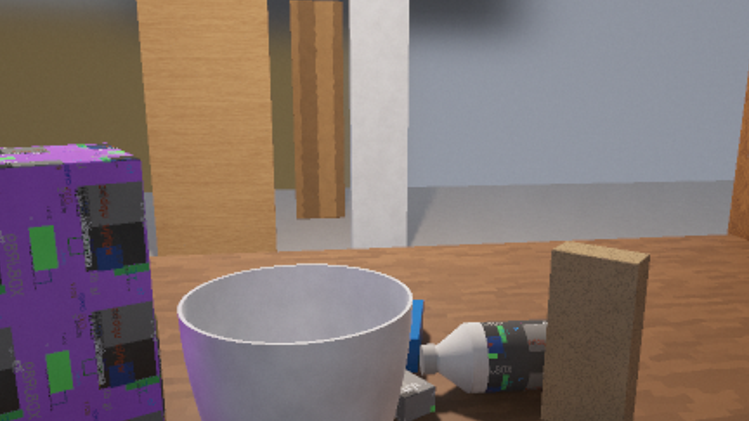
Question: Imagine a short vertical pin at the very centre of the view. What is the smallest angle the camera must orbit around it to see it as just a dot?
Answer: 78 deg.

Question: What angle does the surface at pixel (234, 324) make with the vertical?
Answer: 7 deg.

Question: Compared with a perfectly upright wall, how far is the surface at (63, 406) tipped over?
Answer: 0 deg.

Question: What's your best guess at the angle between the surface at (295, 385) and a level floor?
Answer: 85 deg.

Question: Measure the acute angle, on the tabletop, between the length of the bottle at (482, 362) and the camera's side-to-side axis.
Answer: 4 deg.

